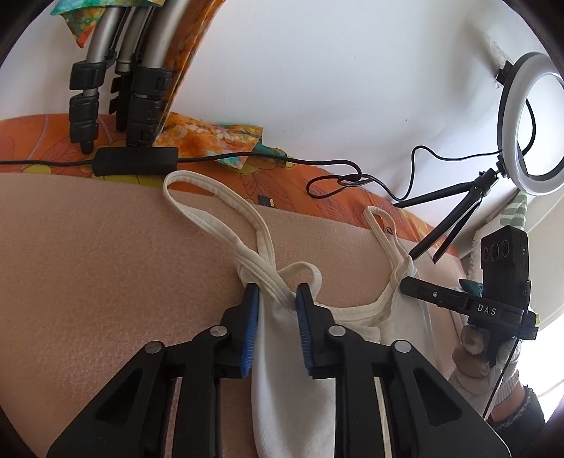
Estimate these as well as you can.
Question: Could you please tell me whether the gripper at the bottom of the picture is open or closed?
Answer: It is open.

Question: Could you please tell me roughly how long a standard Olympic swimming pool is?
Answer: A standard Olympic swimming pool is 50 metres long.

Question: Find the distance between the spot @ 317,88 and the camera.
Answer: 17.9 centimetres

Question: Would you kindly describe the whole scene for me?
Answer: A robot's black gripper fingers reach over a brown surface towards a white garment with thin straps. On the right, a gloved hand is near another black gripper, which is by the garment. Behind them are a patterned orange cloth, a black cable, a light on a small tripod and some folded tripod-like legs against a pale background.

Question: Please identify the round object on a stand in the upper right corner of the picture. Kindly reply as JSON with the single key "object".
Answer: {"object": "ring light"}

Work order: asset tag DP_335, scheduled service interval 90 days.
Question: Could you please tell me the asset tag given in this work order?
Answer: DP_335

